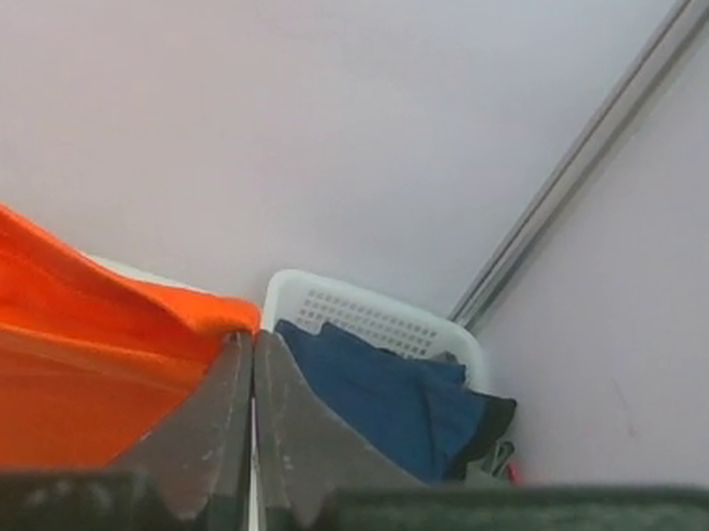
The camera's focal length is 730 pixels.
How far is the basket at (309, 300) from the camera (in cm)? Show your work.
True span ≈ 26.2 cm
Edge pixels: (268, 294), (483, 358)
Span in pixels = √((483 - 268)² + (358 - 294)²) = 224 px
Depth = focal length · true span / span in pixels = 730 · 26.2 / 224 = 85.4 cm
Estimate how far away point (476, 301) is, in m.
0.86
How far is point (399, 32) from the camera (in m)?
0.68
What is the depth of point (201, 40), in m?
0.71
